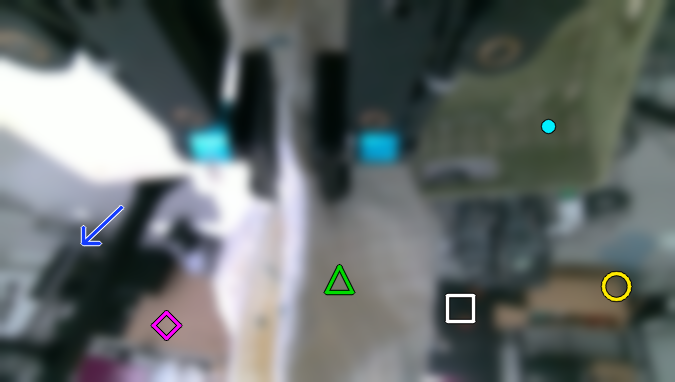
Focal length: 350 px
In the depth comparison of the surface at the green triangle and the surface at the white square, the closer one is the surface at the green triangle.
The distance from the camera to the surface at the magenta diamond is 10.1 feet.
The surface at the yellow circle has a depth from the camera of 6.6 feet.
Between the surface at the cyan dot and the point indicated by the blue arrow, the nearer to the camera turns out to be the surface at the cyan dot.
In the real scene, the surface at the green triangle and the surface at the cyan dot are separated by 1.2 feet, point to point.
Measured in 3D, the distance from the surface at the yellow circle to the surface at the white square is 3.2 feet.
